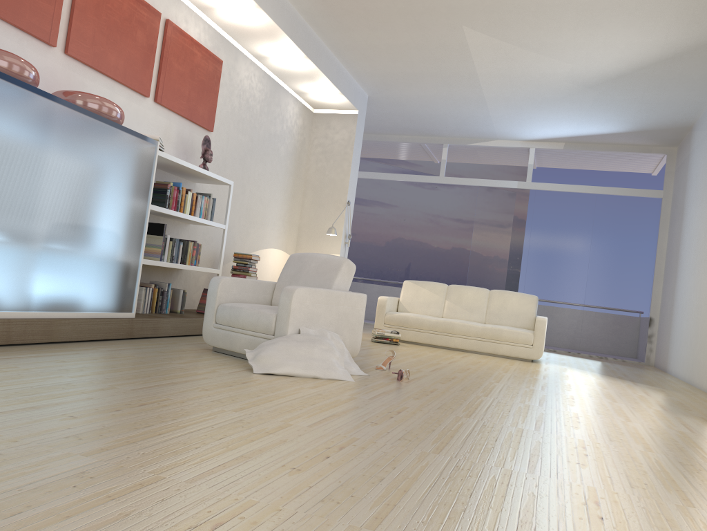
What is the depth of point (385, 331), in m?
7.574
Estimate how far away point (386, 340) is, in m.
7.572
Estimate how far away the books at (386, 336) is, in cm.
758.4
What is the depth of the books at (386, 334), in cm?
758.5
